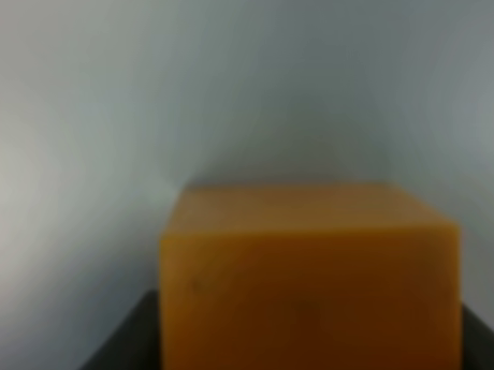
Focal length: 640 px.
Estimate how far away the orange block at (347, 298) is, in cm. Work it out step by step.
Physical size: about 4.4 cm
Edges: (160, 298), (460, 298)
Apparent size = 460 - 160 = 300 px
Depth = focal length * physical size / apparent size = 640 * 4.4 / 300 = 9.4 cm
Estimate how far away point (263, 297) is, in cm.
9.4
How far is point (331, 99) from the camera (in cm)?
12.3
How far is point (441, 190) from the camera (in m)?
0.129
